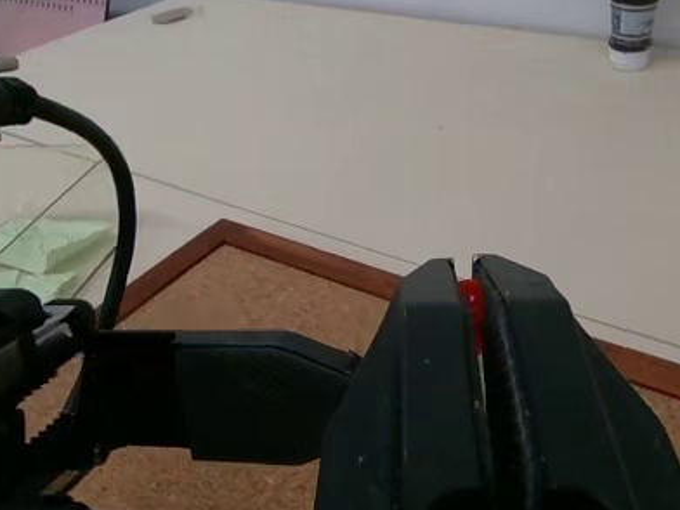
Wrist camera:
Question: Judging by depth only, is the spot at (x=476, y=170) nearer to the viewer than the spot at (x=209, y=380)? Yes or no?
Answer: no

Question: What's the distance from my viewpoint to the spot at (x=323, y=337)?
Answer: 0.327 meters

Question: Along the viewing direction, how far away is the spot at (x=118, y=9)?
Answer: 1.049 meters

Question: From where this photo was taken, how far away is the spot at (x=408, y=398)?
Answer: 0.066 meters

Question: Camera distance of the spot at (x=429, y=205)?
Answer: 0.426 meters

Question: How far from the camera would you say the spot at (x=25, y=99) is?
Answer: 0.164 meters

